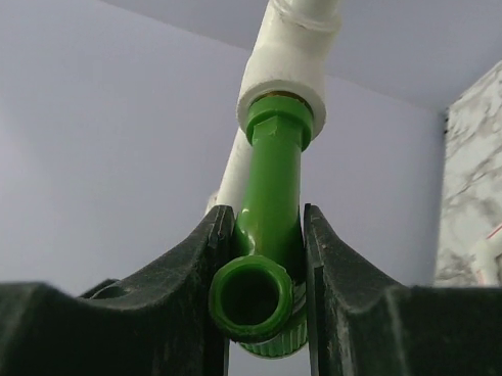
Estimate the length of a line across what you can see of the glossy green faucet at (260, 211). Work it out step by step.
Real size ≈ 9.1 cm
Opposite edges: (257, 354), (264, 97)
Apparent size = √((264 − 257)² + (354 − 97)²) = 257 px
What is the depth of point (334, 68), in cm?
84.3
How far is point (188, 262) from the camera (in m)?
0.092
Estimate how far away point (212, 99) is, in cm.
77.2
